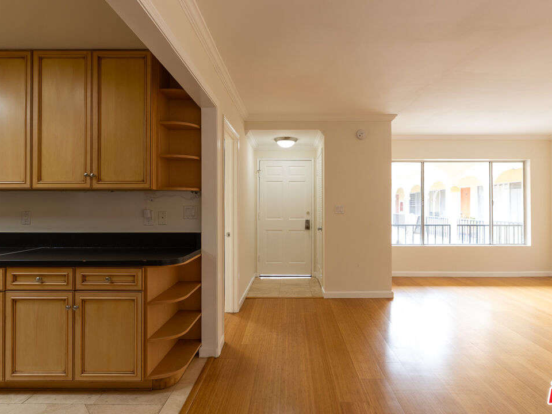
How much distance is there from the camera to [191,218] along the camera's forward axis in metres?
2.78

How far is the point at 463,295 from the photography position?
4.45 m

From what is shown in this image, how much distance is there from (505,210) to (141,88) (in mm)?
6156

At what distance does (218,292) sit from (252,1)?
6.90ft

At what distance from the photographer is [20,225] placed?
274cm

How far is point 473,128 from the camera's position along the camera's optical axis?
202 inches

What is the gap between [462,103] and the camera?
3874 millimetres

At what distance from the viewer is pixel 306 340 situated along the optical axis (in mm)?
3023

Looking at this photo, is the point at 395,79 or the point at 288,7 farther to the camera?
the point at 395,79

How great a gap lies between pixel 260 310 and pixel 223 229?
1.43 m

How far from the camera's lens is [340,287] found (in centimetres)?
435

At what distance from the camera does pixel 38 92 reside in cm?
239

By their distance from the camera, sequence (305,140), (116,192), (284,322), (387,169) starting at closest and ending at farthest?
(116,192) → (284,322) → (387,169) → (305,140)

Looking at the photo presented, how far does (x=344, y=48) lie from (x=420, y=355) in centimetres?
255

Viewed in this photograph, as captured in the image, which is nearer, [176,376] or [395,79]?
[176,376]

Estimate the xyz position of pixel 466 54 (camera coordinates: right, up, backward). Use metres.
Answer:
(1.54, 1.23, -2.59)

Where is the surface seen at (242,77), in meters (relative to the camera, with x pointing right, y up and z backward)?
(-0.32, 1.23, -3.10)

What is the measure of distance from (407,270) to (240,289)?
10.5 ft

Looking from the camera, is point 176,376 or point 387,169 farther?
point 387,169

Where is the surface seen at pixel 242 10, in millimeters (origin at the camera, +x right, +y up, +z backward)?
(-207, 1222, -2028)

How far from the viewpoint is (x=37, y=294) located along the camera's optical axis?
2.08 meters

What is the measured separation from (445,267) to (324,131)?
3.39 meters

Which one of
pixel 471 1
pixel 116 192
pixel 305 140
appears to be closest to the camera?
pixel 471 1
